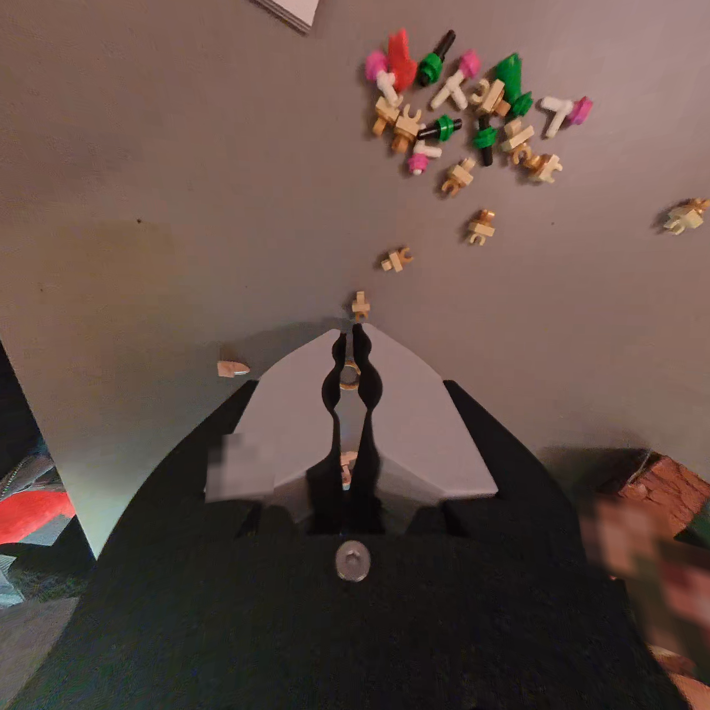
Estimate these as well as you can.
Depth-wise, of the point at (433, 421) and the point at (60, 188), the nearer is the point at (433, 421).
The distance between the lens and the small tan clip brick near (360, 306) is one hundred forty millimetres.
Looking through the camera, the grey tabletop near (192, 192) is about one hundred twenty-one millimetres away.
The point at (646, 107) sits one hundred six millimetres from the camera.
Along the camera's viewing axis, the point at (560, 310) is one hundred forty-five millimetres out.
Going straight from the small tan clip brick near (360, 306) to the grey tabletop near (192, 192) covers eighty-three millimetres.
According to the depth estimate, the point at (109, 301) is one hundred forty-four millimetres from the camera.
